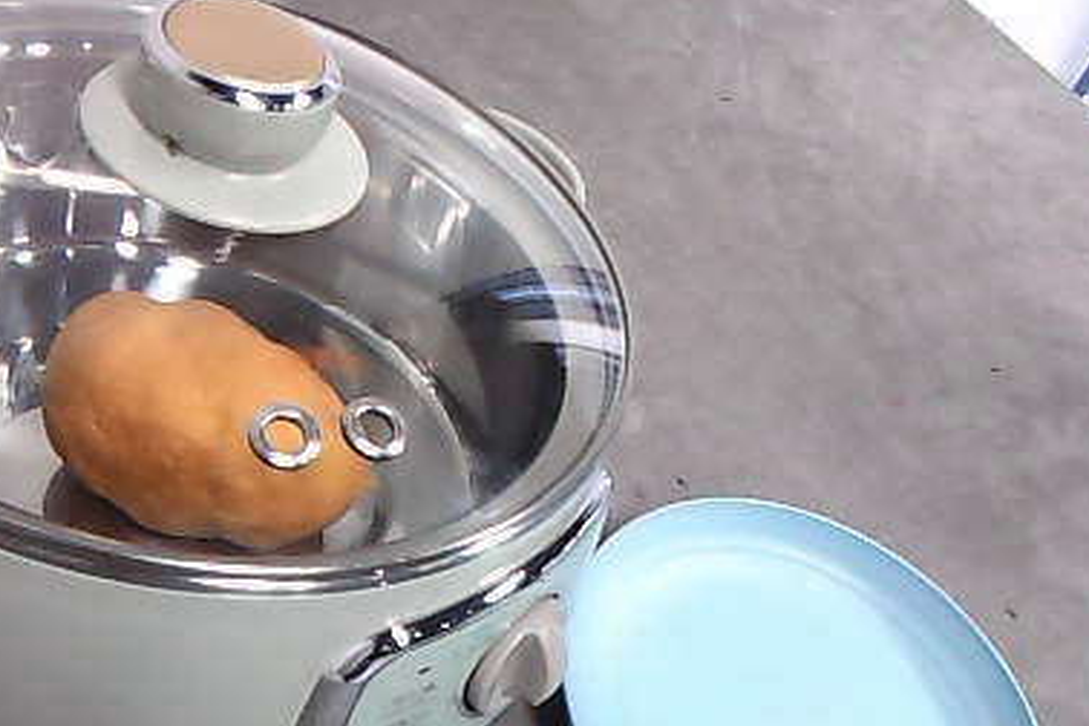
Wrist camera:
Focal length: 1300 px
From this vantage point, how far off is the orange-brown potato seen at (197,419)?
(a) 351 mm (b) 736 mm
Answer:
a
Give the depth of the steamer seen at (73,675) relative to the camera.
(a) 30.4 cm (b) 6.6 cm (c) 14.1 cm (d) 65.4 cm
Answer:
a
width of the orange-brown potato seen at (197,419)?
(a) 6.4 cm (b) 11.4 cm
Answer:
a
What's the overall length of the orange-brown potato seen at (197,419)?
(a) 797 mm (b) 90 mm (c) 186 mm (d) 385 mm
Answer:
b
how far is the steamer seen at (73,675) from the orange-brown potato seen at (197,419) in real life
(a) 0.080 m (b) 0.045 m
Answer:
a
